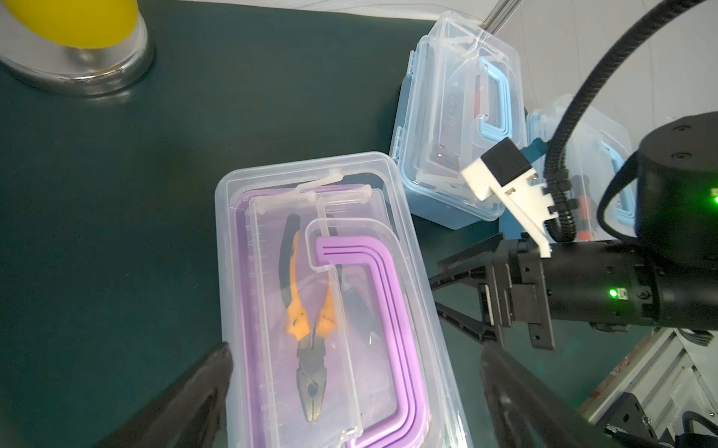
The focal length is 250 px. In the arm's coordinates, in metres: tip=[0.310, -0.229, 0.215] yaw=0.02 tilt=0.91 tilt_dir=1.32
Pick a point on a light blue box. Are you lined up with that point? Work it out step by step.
Light blue box: at (438, 127)
Going straight down, the gripper lands at: (297, 341)
Offset right in the image ≈ 0.130 m
Offset up in the image ≈ 0.212 m
Image right, in the arm's axes = (cos(yaw), sin(yaw)) = (cos(0.02), sin(0.02)) = (1.000, 0.020)
Image up, in the arm's axes = (-sin(yaw), cos(yaw)) = (-0.020, 1.000)
Move = offset right × image right + offset up × image up = 0.130 × (1.000, 0.020) + 0.212 × (-0.020, 1.000) = (0.126, 0.215) m
Target = tip + move = (0.310, -0.229) + (0.126, 0.215) = (0.436, -0.014) m
Length of the move = √(0.126² + 0.215²) = 0.249 m
Lined up (within 0.02 m)? 0.249 ≥ 0.02, so no
